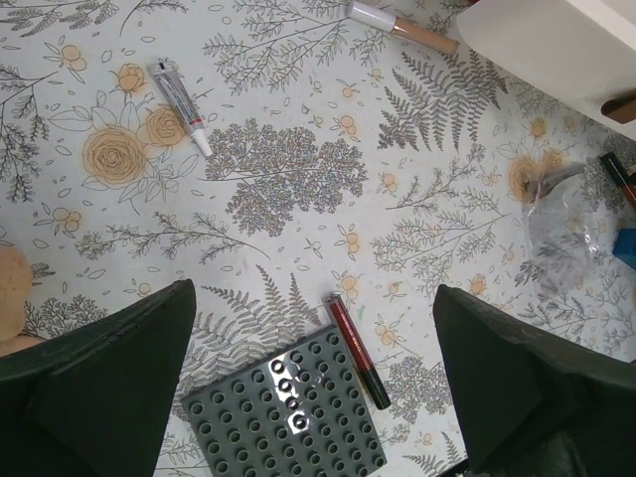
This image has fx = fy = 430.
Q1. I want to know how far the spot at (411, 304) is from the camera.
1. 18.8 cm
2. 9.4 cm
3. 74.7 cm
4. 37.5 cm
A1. 4

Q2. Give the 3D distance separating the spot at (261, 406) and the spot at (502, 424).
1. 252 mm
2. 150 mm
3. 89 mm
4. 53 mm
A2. 1

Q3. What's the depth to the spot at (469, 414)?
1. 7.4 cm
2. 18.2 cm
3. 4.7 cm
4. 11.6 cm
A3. 4

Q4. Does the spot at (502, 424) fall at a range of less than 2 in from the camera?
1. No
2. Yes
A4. 1

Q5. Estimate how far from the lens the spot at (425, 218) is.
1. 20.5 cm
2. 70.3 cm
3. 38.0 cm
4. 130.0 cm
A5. 3

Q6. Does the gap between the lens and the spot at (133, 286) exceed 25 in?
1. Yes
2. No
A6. 2

